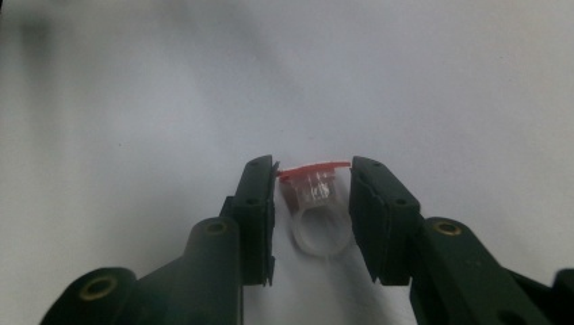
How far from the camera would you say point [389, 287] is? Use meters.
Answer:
Approx. 0.100 m
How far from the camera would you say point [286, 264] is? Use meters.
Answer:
Approx. 0.103 m
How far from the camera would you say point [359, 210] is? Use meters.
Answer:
Approx. 0.085 m
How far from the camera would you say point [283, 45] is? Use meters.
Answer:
Approx. 0.157 m
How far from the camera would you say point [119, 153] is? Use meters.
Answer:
Approx. 0.124 m
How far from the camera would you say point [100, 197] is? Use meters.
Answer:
Approx. 0.115 m
